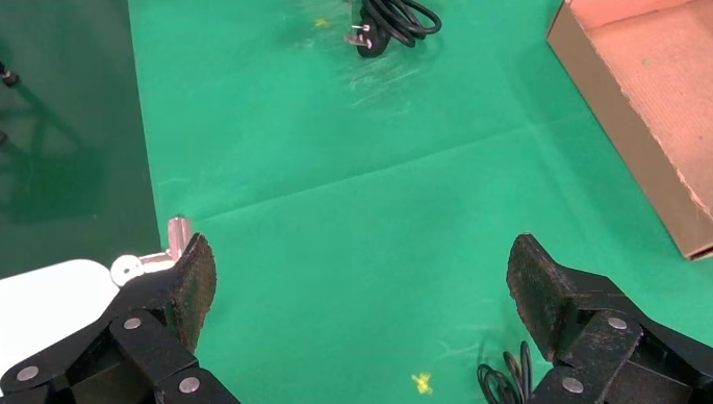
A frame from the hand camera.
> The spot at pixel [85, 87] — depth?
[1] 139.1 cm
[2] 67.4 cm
[1] 139.1 cm
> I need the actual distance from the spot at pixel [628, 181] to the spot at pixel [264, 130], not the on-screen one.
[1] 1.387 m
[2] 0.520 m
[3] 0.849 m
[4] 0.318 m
[4] 0.318 m
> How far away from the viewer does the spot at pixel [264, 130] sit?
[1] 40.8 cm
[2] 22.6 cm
[1] 40.8 cm
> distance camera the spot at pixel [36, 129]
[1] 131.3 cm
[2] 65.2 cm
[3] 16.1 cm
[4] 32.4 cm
[1] 131.3 cm
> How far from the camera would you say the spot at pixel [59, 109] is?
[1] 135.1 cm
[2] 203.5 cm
[1] 135.1 cm
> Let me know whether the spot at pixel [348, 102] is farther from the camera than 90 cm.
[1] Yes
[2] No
[2] No
